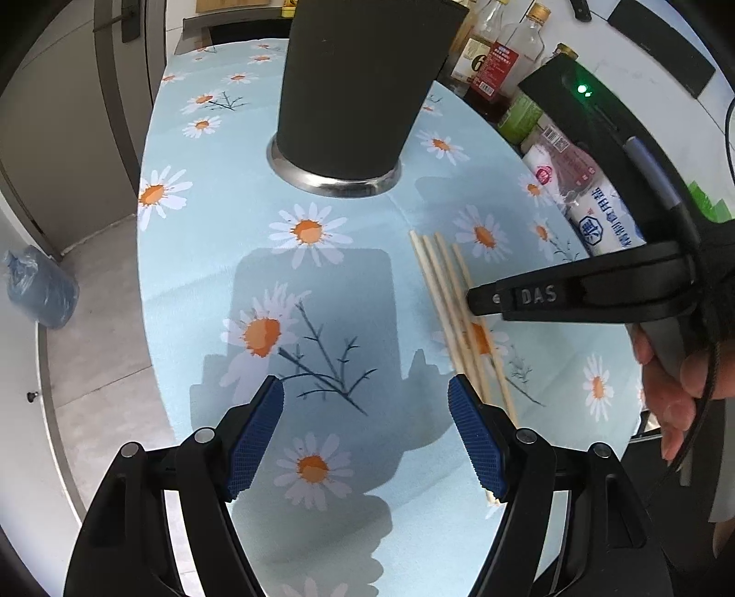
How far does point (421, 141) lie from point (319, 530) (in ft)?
1.146

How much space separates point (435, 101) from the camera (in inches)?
13.66

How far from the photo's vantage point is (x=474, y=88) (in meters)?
0.360

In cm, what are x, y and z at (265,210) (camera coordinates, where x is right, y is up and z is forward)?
(-7.3, 6.8, 18.1)

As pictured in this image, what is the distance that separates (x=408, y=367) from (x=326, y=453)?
0.068 m

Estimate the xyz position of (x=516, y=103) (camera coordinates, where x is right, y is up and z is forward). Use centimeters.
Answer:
(23.0, 32.0, 31.3)

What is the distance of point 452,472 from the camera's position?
141mm

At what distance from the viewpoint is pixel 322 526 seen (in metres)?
0.112

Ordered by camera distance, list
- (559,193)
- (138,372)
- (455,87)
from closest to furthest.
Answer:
(559,193), (455,87), (138,372)

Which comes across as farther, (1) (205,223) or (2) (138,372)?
(2) (138,372)

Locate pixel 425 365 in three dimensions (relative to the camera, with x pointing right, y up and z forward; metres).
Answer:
(0.034, -0.035, 0.165)

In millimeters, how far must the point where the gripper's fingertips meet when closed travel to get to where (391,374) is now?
30

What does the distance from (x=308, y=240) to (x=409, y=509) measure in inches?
6.88

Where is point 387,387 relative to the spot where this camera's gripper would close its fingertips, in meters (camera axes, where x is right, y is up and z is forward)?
(0.010, -0.010, 0.024)

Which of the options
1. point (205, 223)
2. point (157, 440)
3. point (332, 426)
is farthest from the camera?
point (157, 440)

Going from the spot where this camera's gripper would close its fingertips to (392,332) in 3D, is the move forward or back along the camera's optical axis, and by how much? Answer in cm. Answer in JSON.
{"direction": "forward", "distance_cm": 3.8}

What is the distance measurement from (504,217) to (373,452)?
0.803 ft

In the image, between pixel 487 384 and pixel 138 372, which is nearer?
pixel 487 384

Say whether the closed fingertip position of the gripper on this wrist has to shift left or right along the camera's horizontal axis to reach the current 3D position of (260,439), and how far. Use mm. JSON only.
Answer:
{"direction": "left", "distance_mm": 39}

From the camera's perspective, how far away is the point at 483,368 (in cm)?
17.5

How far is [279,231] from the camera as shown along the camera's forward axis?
177mm

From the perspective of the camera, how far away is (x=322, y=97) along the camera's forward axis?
138 mm

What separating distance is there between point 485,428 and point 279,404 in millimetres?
81

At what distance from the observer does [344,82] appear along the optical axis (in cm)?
12.6

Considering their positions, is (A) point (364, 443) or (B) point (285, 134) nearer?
(A) point (364, 443)

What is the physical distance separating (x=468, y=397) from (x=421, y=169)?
224 mm

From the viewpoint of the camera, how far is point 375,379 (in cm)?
15.4
